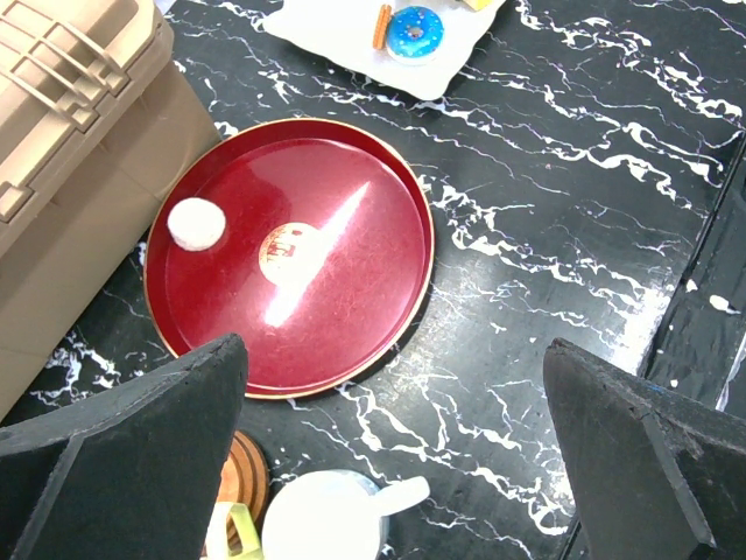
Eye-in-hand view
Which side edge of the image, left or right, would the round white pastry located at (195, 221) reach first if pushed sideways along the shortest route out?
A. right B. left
B. left
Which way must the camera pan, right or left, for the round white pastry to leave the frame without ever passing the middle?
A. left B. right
B. right
